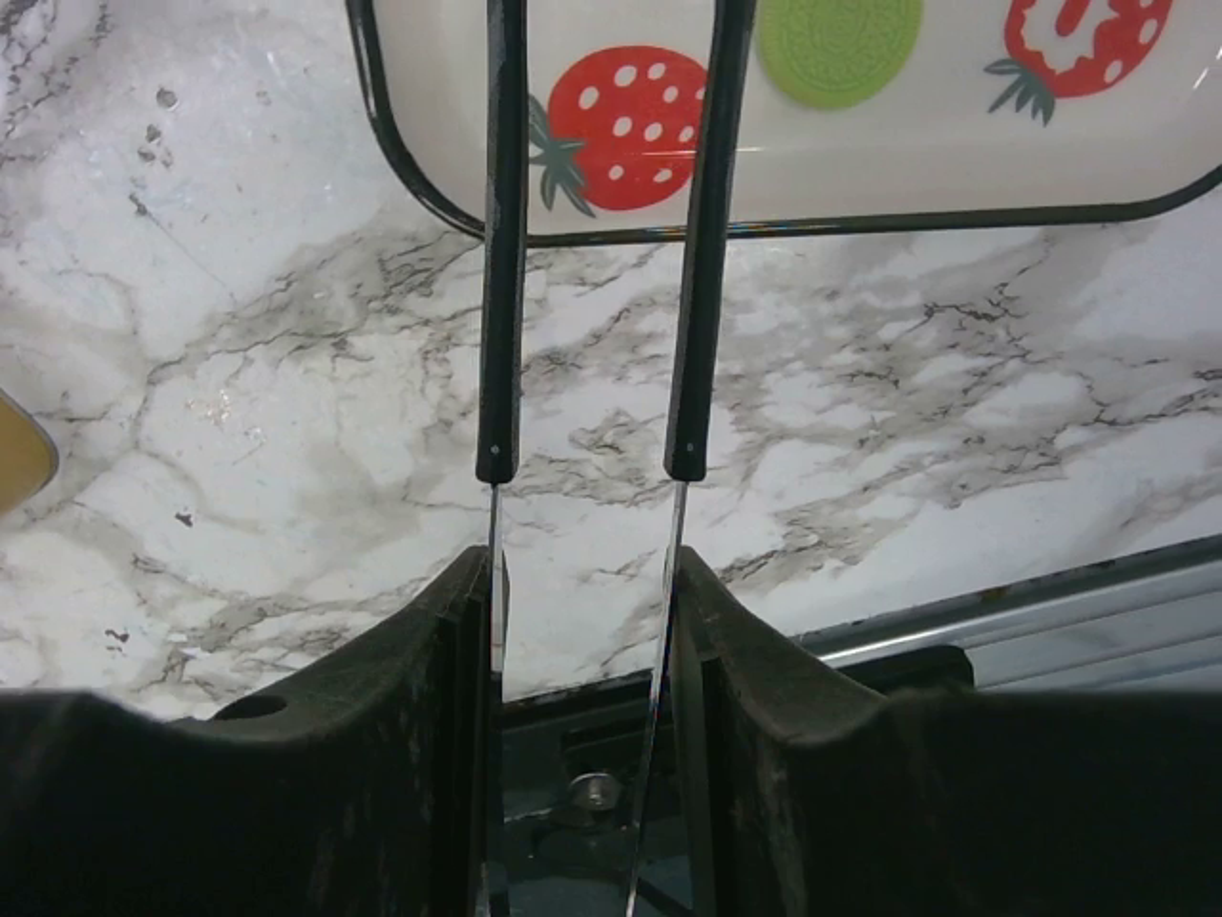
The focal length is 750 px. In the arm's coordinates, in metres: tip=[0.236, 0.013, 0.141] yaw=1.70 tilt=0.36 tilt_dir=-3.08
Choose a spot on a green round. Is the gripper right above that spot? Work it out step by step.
Green round: at (829, 52)
Spot straight below the gripper: (592, 338)
Gap right in the picture ≈ 0.070 m
Gap up in the picture ≈ 0.088 m
Picture right, in the arm's axes = (cos(yaw), sin(yaw)) = (cos(1.70), sin(1.70)) = (-0.129, 0.992)
Picture up, in the arm's axes = (-sin(yaw), cos(yaw)) = (-0.992, -0.129)
Move = gap right × picture right + gap up × picture up = 0.070 × (-0.129, 0.992) + 0.088 × (-0.992, -0.129) = (-0.096, 0.058) m
Target = tip + move = (0.236, 0.013) + (-0.096, 0.058) = (0.140, 0.071) m
Distance to move = √((-0.096)² + 0.058²) = 0.112 m
Lined up (within 0.02 m)? 0.112 ≥ 0.02, so no
